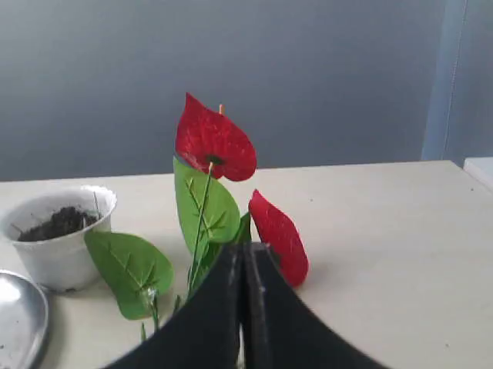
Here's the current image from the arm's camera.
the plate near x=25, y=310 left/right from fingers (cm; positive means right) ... -22.7
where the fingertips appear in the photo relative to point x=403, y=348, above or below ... above
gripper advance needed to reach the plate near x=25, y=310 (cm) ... 22.4
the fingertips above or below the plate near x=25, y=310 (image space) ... above
